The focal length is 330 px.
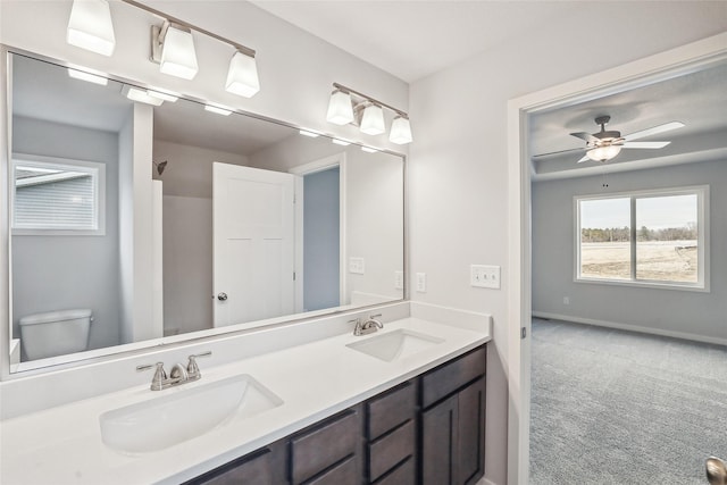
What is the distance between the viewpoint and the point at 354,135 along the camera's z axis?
1.91 m

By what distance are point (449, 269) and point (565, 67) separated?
1.16 meters

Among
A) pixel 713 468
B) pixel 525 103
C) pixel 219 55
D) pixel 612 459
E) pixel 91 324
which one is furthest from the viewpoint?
pixel 612 459

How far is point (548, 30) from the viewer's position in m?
1.59

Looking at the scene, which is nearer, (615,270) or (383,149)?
(383,149)

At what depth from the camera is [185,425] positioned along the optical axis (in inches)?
41.1

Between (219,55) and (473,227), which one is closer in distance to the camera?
(219,55)

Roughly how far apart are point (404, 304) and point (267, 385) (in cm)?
117

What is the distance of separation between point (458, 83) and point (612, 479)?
2429mm

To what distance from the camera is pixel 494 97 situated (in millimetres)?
1783

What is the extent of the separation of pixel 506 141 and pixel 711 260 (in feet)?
15.2

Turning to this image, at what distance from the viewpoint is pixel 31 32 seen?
98cm

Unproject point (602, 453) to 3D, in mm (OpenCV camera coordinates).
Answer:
(1508, 1332, 2078)

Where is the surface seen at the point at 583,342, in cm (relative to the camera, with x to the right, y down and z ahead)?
(292, 133, 438)

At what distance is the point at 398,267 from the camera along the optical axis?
7.07 feet

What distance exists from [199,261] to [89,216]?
40cm

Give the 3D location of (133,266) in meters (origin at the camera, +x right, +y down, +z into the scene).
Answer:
(-0.84, 0.09, 1.20)

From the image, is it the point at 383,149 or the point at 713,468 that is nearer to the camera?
the point at 713,468

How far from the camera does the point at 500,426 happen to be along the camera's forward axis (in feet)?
5.74

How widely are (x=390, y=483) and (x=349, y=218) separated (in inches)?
51.2

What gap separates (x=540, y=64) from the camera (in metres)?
1.63

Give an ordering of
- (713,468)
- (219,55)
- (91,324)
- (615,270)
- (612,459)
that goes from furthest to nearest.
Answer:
(615,270), (612,459), (219,55), (91,324), (713,468)

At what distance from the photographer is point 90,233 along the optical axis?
1.11m
